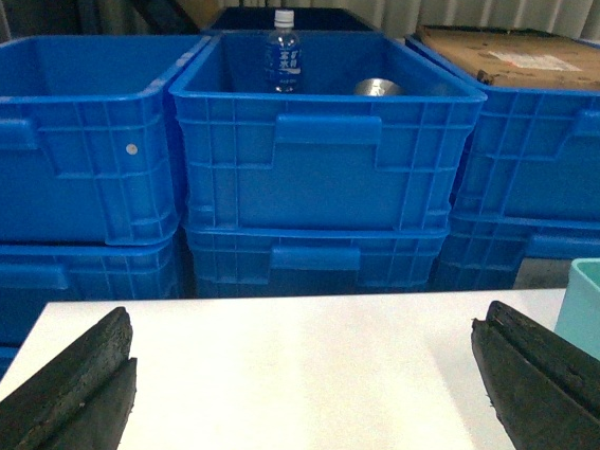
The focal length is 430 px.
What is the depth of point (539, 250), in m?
0.52
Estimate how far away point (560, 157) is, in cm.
48.1
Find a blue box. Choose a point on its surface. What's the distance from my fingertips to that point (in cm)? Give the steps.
Where the fingertips would meet: at (307, 313), depth ≈ 10.0 cm
Blue box: at (323, 158), depth ≈ 44.4 cm
Ahead = object depth − fingertip depth = 44.4 − 10.0 = 34.4 cm
Right of the fingertips ≈ 4.6 cm
Down from the fingertips ≈ -8.3 cm
Straight-line distance = √(ahead² + right² + down²) = √(34.4² + 4.6² + (-8.3)²) = 35.7 cm
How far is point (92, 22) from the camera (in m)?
1.01
